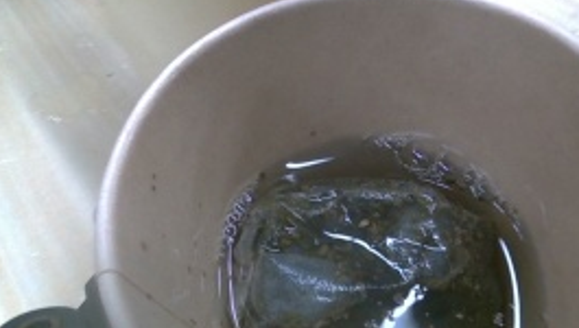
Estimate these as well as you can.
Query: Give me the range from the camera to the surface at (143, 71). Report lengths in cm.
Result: Roughly 22.8 cm.
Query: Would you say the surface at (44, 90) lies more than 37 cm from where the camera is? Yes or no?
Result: No
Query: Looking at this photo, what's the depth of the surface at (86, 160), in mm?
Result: I'd estimate 200 mm.
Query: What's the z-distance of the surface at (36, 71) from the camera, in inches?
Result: 9.3 in or so.
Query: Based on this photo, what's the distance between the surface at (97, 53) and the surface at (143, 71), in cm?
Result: It comes to 2.9 cm.
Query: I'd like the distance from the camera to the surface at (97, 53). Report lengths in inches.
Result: I'd estimate 9.4 in.
